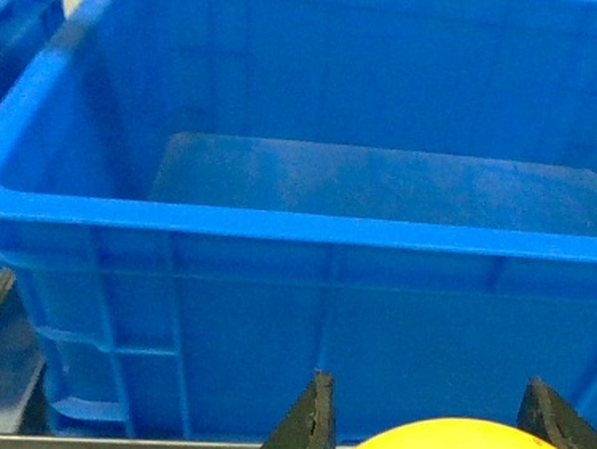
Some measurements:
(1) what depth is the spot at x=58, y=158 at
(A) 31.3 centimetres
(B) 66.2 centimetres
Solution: A
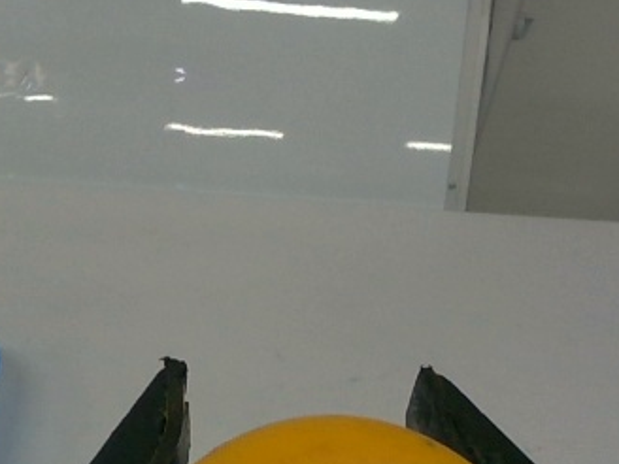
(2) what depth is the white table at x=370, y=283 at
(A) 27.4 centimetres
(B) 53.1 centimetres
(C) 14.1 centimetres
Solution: B
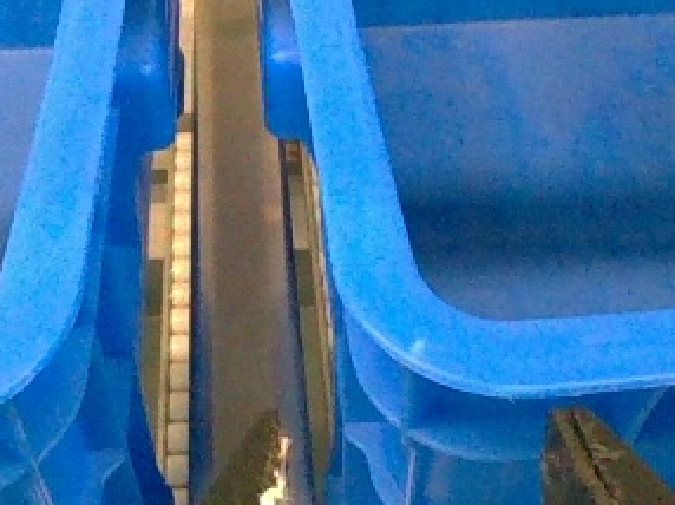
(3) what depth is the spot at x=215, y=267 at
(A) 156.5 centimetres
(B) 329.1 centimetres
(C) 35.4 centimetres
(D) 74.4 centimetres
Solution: C
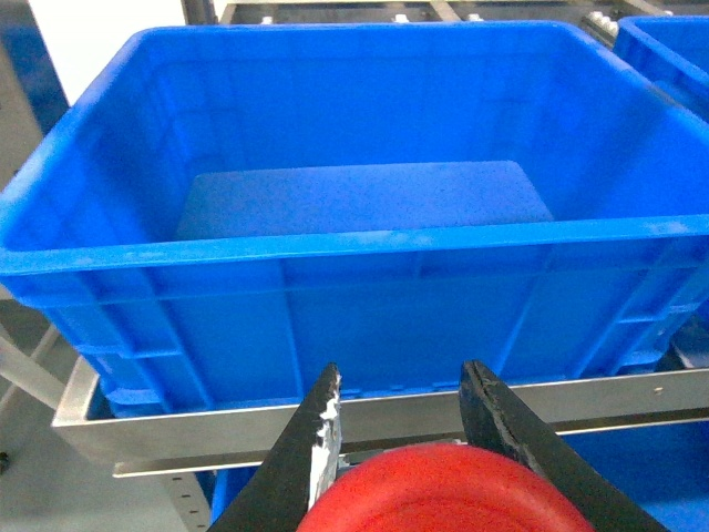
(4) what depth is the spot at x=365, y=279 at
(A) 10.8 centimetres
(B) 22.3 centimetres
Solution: B
